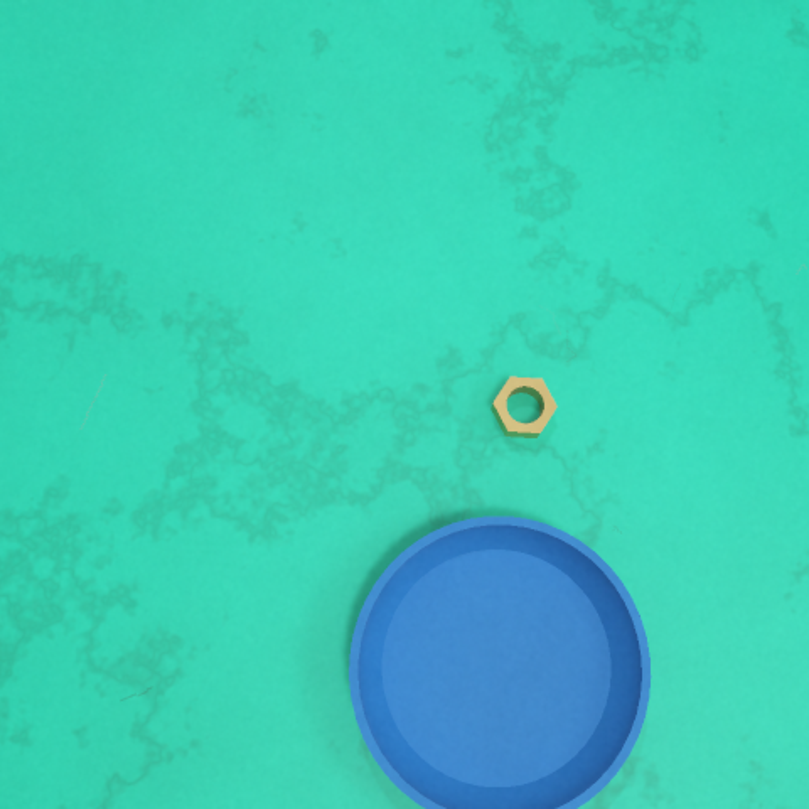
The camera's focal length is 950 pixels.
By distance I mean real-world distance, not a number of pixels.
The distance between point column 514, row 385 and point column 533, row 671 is 0.080 metres.
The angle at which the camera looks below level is 78 deg.
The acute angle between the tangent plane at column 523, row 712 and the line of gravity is 90 deg.
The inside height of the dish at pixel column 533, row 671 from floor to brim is 0.011 metres.
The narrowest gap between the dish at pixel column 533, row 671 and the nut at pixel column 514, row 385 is 0.026 metres.
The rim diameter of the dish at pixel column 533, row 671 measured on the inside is 0.075 metres.
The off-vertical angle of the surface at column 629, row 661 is 26 deg.
